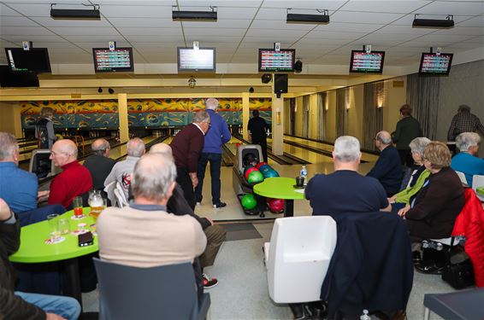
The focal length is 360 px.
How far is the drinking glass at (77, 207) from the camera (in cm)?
231.4
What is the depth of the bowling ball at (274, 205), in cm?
438.7
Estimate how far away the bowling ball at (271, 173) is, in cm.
452.7
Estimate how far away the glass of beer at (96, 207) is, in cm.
225.6
